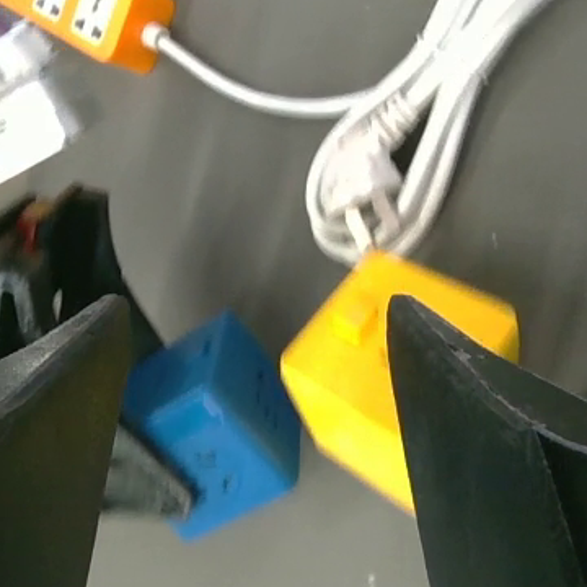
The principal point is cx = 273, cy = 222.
In the camera frame (x right, y down, z forward), what are the coordinates of the orange power strip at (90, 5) if the origin is placed at the point where the gripper's fingertips meet? Use mm.
Answer: (-103, -147, 223)
Find the small yellow charger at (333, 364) in the camera frame (x right, y down, z forward) and report its coordinates in mm.
Answer: (19, 46, 208)
